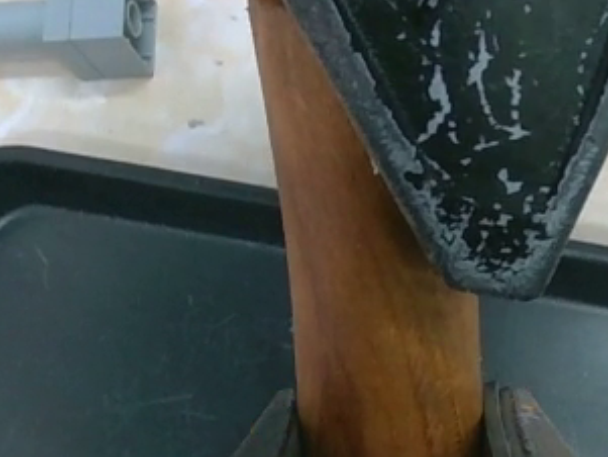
Q: what depth is the spot at pixel (316, 265) at
A: 12.1 centimeters.
Q: Depth reading at the spot at pixel (227, 23)?
A: 35.0 centimeters.
Q: How far does the spot at pixel (358, 381) lie from the point of view of this shot?
A: 12.0 centimeters.
Q: The spot at pixel (291, 29) and the spot at pixel (479, 217): which of them is farther from the lens?
A: The spot at pixel (291, 29).
Q: The spot at pixel (358, 381) is how far from the spot at pixel (479, 217)?
A: 3.8 centimeters.
